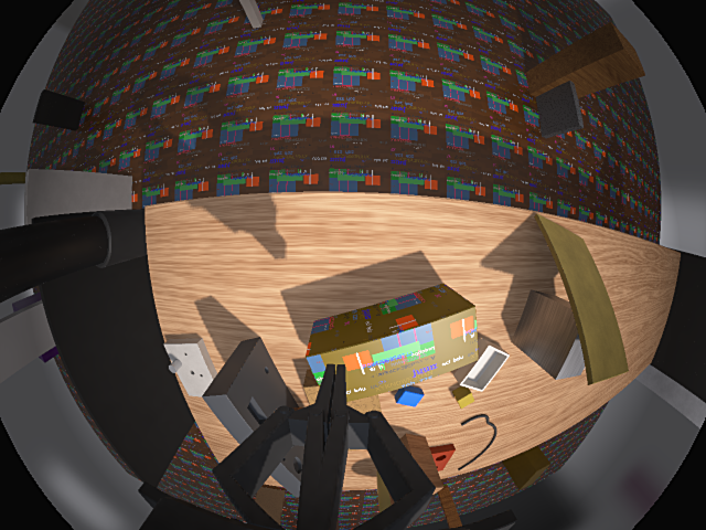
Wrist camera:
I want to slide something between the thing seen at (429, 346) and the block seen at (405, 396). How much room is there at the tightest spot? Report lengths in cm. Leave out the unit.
6.6
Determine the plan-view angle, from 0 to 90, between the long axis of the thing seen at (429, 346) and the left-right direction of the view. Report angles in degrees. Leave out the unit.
16
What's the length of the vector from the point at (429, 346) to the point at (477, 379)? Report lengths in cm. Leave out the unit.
19.1
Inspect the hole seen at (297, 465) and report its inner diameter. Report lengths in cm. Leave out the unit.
2.4
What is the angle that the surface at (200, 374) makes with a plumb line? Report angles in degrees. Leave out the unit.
89
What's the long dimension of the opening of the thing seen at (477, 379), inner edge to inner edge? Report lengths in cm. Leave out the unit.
6.3
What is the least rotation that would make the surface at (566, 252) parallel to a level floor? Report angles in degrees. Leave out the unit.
47
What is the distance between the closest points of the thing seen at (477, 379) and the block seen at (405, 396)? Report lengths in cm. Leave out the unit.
5.1
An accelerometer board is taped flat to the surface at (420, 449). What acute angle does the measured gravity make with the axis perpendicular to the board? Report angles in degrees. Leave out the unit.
90
